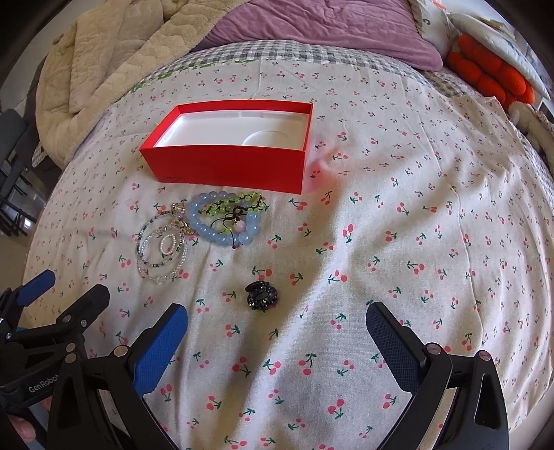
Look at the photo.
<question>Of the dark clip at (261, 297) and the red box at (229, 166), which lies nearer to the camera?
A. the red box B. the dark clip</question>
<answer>B</answer>
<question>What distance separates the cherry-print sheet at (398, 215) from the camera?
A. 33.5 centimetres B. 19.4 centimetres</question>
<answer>B</answer>
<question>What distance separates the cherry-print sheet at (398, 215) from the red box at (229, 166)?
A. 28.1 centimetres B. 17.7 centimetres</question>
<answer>B</answer>
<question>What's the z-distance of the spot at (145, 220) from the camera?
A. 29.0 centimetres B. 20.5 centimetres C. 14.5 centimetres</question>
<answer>B</answer>
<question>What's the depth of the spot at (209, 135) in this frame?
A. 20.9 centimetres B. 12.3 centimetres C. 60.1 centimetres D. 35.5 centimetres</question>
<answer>A</answer>
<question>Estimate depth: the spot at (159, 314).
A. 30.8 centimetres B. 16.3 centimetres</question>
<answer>B</answer>
